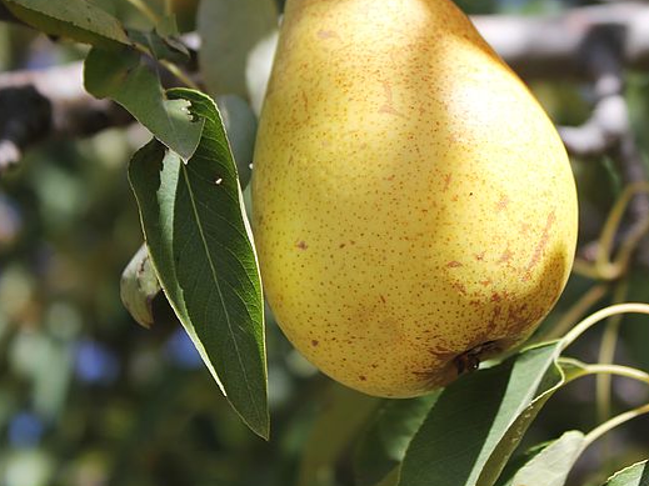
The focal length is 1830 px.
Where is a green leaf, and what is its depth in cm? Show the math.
Pixel: (206, 256)
Edge pixels: (169, 94), (261, 436)
Span in pixels = √((261 - 169)² + (436 - 94)²) = 354 px
True span ≈ 6.6 cm
Depth = focal length × true span / span in pixels = 1830 × 6.6 / 354 = 34.1 cm
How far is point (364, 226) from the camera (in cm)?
32.8
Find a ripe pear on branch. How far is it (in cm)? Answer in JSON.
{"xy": [403, 176], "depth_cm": 33.0}
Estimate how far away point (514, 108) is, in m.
0.35
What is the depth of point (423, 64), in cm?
34.7
